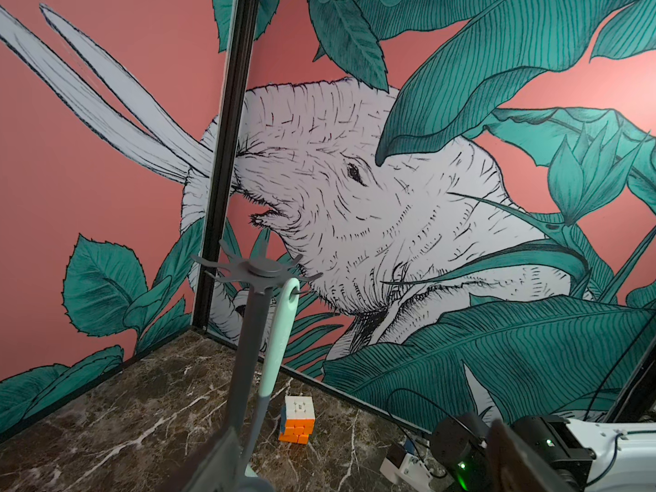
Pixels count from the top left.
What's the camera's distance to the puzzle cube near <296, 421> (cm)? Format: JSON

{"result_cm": 58}

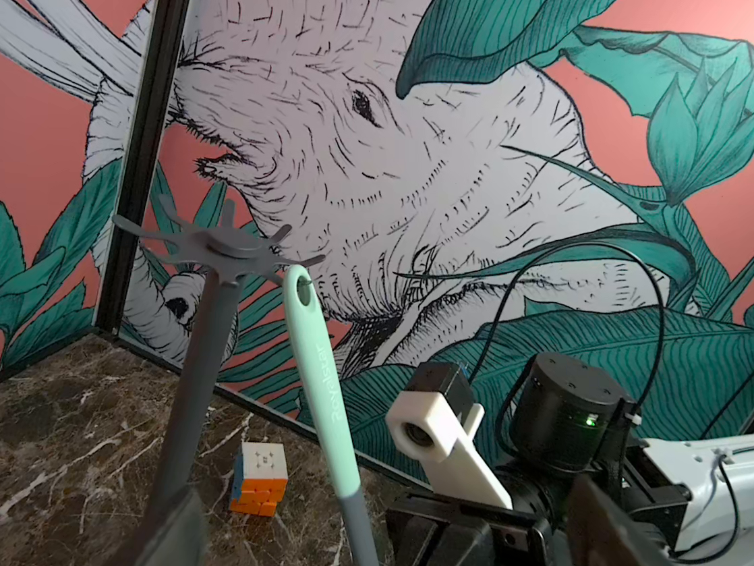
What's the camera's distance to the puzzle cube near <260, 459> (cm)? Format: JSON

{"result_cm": 57}

